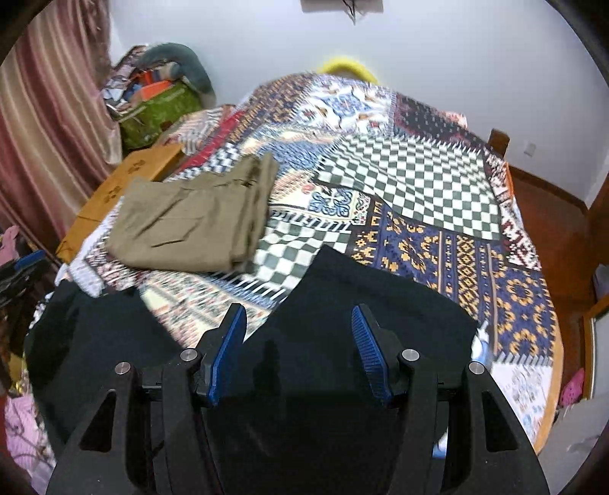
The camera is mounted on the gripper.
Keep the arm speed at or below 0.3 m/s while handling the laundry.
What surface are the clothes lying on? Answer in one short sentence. They are lying on a bed with a patterned patchwork cover.
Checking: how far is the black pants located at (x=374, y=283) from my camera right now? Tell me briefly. 20.3 centimetres or so.
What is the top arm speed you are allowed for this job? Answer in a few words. 0.3 m/s
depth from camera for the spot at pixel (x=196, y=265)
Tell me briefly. It's about 22.0 centimetres away.
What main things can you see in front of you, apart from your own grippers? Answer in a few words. Folded khaki garment, dark clothing, patterned bedspread, striped curtain
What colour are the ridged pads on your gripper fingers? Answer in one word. Blue
